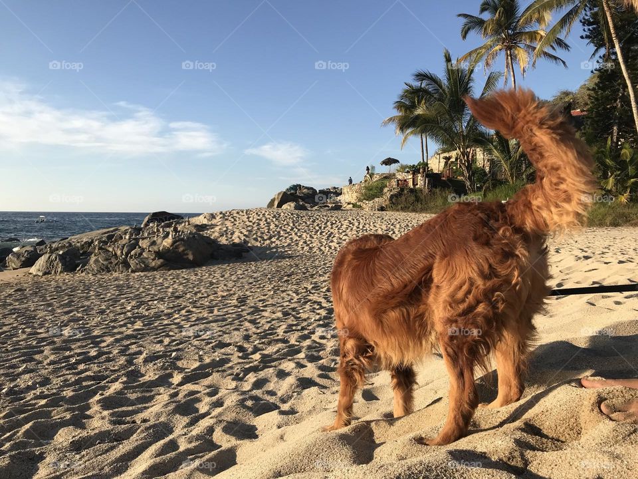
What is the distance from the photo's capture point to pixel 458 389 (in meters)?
2.04

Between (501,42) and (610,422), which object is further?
(501,42)

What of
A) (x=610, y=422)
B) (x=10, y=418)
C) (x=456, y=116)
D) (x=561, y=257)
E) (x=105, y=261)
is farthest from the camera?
(x=456, y=116)

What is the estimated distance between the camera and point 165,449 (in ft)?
9.44

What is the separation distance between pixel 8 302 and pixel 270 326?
7061 mm

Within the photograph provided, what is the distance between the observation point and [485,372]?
219 centimetres

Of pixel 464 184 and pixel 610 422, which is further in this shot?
pixel 464 184

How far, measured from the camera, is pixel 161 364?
4938 millimetres

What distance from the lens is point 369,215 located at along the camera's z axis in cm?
2439

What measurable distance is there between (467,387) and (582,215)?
1.00m

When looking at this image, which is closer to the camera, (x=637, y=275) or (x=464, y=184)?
(x=637, y=275)

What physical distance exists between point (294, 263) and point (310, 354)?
30.3 feet

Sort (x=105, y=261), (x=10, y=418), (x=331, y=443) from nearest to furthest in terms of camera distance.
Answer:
1. (x=331, y=443)
2. (x=10, y=418)
3. (x=105, y=261)

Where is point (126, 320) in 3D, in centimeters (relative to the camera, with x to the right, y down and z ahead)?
(-344, 144, 732)

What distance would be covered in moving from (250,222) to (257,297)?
13497 mm

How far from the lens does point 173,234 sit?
16.7 meters

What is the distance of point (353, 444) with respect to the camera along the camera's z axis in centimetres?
229

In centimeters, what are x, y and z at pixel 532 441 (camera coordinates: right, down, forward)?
(97, 92, 186)

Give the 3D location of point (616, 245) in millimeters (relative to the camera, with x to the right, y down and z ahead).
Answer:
(8062, 171, 11094)

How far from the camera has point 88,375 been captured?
460 centimetres

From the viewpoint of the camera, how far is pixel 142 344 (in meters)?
5.83

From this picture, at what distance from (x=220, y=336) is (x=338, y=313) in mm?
3881

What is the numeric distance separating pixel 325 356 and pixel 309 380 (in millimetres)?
752
